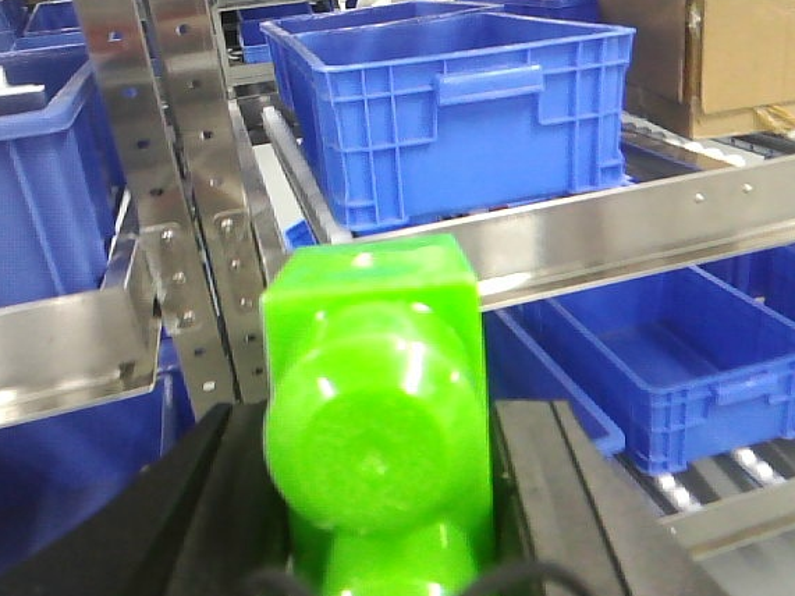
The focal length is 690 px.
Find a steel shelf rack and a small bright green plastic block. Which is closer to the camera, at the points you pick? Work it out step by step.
Steel shelf rack: at (173, 185), depth: about 66.0 cm
Small bright green plastic block: at (372, 365), depth: about 8.7 cm
Depths: 8.7 < 66.0
Answer: small bright green plastic block
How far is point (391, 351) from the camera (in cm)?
8.9
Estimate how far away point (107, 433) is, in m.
1.212
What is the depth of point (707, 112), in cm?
84.8
